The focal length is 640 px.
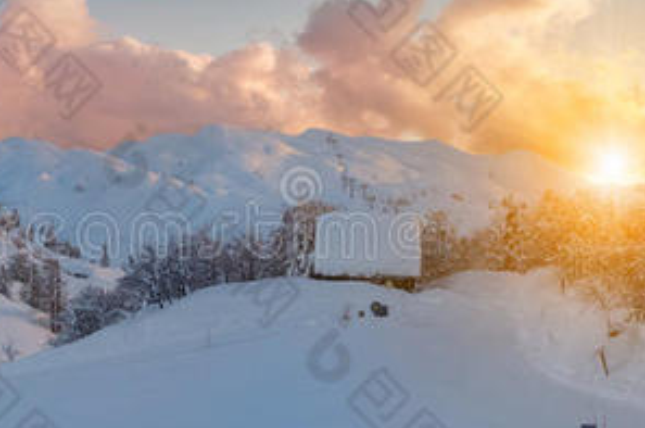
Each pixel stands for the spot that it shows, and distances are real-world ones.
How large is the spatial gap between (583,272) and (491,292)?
12.8m

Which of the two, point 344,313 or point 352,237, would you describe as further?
point 352,237

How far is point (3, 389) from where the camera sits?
1226 inches

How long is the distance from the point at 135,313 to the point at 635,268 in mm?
42079

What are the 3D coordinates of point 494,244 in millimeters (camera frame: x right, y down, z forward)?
(19534, 3638, 81889)

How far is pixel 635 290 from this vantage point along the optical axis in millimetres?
34812

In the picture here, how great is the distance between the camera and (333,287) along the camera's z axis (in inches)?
2399

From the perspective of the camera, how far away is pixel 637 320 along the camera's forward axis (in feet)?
117

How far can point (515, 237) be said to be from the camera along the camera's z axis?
2971 inches

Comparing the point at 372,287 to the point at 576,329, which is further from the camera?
the point at 372,287

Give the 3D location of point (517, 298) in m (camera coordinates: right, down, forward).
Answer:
(15.22, 6.88, 56.23)

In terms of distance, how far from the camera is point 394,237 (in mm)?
69025

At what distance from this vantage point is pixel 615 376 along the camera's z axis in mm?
31369

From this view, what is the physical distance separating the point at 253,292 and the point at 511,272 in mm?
28093

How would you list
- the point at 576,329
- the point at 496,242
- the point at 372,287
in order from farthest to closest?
the point at 496,242 > the point at 372,287 > the point at 576,329

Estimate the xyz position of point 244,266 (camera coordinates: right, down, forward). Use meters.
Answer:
(-9.84, 6.40, 78.07)

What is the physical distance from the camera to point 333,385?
1249 inches

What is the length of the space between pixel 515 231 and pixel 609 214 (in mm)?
28791

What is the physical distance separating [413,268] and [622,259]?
32229 millimetres

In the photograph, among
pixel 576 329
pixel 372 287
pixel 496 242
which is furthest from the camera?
pixel 496 242

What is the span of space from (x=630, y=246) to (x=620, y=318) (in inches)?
184

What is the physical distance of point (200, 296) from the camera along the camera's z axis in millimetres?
56794
